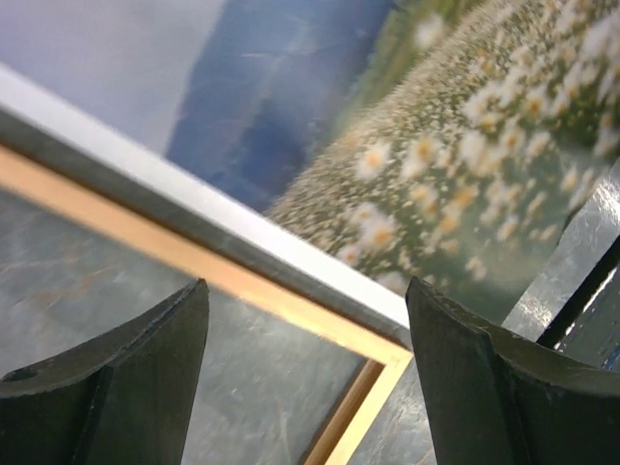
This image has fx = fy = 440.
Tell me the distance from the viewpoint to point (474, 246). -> roughly 0.298 m
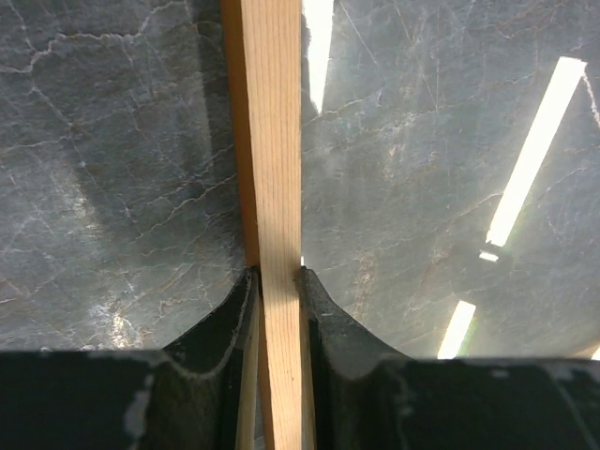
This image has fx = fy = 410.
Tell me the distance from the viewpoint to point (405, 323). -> roughly 0.229 m
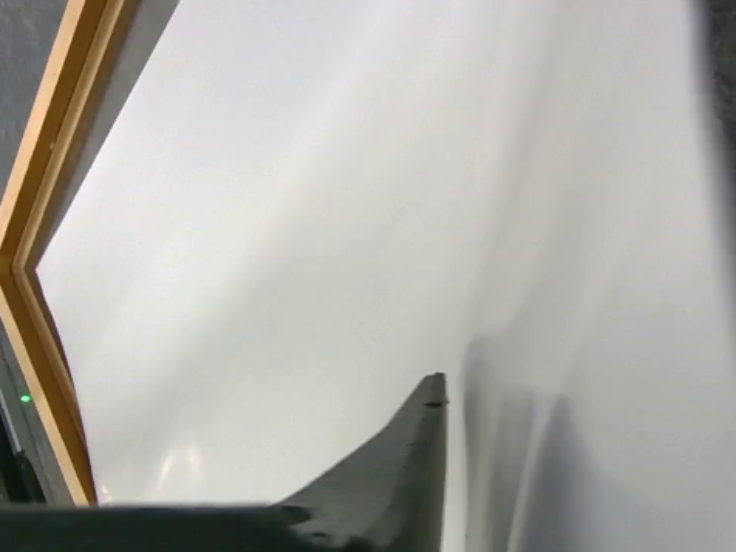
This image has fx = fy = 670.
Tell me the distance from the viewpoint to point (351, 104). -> roughly 0.241 m
